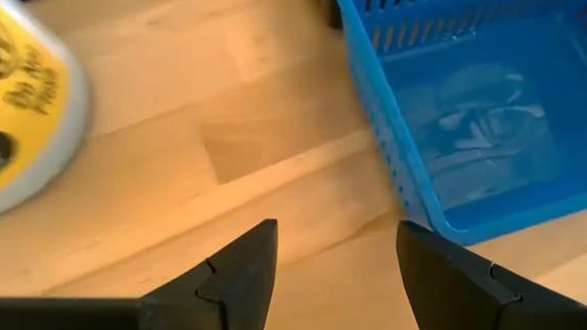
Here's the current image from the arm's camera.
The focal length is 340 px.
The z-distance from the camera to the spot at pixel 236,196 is one hundred fifty-seven millimetres.
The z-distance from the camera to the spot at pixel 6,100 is one hundred twenty-nine millimetres.
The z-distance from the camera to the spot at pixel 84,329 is thirty-six millimetres.
